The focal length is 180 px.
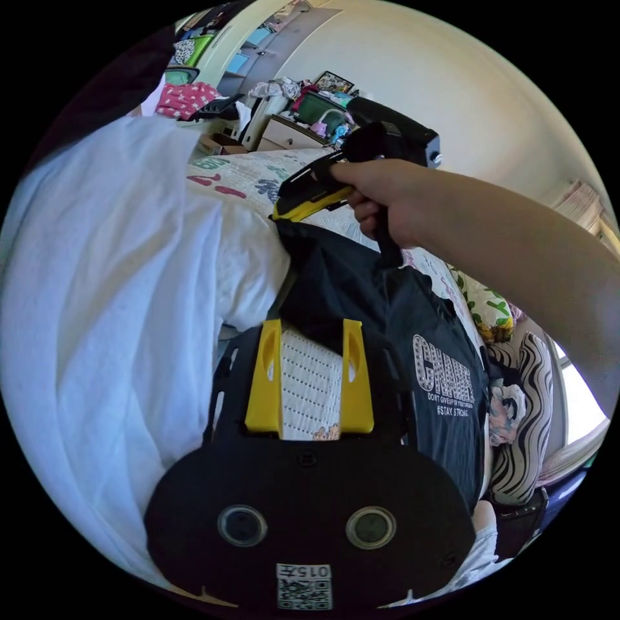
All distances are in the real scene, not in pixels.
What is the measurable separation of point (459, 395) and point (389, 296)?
414 mm

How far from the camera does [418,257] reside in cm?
80.8

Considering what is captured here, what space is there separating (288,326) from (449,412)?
484 millimetres

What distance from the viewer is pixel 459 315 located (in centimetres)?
80.6

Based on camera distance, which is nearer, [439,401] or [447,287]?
[439,401]

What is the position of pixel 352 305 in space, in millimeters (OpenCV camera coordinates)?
(71, -18, 327)

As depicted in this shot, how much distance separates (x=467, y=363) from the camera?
0.56 m

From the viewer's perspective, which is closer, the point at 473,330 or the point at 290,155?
the point at 290,155

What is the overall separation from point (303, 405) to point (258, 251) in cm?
21.7

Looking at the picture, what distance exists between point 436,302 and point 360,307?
43.2cm

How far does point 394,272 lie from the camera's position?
481 millimetres

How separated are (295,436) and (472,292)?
1777mm

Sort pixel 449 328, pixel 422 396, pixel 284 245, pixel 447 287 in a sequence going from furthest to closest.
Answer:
pixel 447 287
pixel 449 328
pixel 422 396
pixel 284 245

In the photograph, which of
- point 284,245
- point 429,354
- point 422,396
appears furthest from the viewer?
point 429,354

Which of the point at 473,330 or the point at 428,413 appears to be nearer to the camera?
the point at 428,413

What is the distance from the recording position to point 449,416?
360mm

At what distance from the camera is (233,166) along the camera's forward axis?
1.242 feet

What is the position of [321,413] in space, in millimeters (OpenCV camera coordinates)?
(9, 124, 213)

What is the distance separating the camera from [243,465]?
1.69 inches

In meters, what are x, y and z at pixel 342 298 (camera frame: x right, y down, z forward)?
(0.050, -0.031, 0.318)

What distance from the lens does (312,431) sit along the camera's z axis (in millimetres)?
195

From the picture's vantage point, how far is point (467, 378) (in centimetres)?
52.1

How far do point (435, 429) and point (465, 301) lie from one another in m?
1.41
